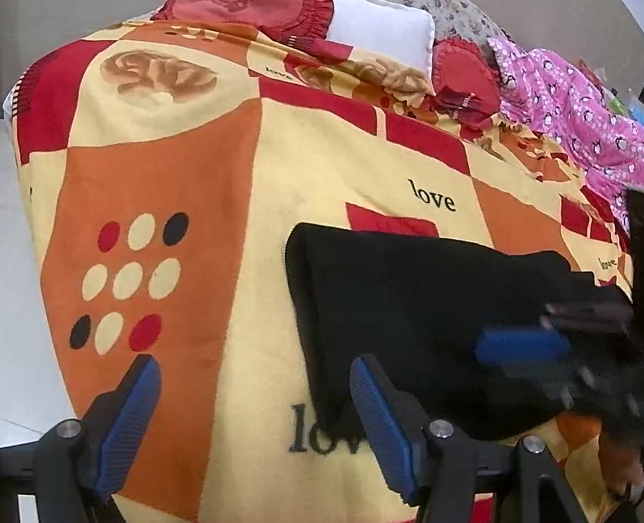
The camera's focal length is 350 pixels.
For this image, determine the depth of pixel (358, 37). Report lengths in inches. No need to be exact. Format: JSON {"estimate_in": 29}
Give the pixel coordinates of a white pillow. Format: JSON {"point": [378, 27]}
